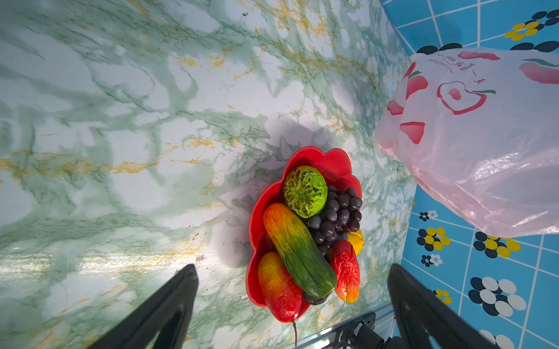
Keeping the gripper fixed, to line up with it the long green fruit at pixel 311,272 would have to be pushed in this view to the left.
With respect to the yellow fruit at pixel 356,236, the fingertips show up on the left side of the frame.
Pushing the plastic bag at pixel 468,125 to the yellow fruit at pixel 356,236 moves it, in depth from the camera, farther
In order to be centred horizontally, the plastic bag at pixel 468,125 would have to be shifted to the left.
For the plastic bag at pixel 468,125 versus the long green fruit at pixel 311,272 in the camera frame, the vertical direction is up.
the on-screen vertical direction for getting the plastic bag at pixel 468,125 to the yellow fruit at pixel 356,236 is down
